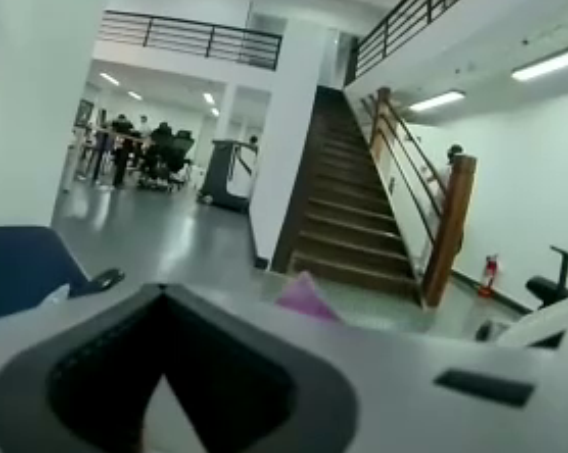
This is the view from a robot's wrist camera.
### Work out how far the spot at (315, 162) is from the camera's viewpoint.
2.33m

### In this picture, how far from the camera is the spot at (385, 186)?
3.68m

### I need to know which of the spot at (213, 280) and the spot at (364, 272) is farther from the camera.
the spot at (364, 272)

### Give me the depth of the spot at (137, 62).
5.08m

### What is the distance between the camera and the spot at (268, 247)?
2.46m

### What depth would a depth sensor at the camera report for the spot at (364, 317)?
2.14m

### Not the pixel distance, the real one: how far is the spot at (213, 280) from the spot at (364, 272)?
1.30m

